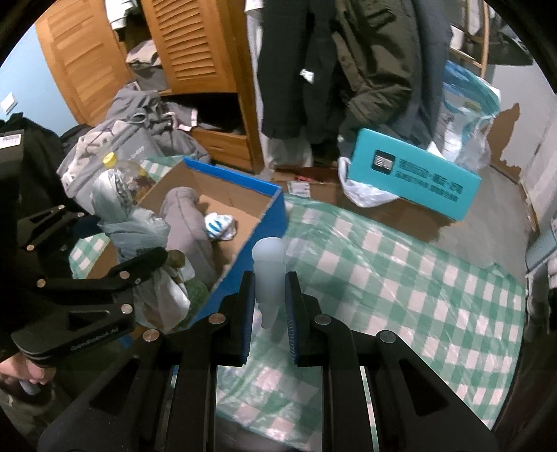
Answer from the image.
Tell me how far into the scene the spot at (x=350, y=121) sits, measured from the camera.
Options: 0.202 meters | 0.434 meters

0.434 meters

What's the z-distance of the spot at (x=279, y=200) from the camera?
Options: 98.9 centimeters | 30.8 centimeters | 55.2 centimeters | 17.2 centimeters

30.8 centimeters

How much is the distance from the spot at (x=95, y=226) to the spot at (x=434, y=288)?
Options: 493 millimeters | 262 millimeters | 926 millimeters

493 millimeters

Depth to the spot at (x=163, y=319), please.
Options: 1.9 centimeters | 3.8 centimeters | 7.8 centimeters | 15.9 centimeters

15.9 centimeters

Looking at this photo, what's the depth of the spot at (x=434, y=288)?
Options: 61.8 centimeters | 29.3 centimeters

29.3 centimeters

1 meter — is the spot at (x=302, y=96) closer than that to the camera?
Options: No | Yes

Yes

